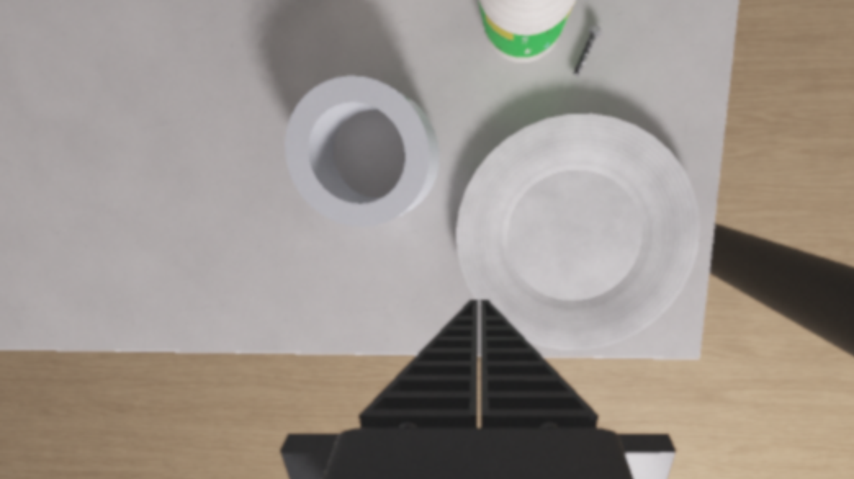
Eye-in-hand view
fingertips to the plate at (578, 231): 0.217 m
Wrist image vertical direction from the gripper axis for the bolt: up
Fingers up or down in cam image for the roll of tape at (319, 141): up
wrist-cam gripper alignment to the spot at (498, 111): right 0.016 m; up 0.043 m
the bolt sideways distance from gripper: right 0.086 m
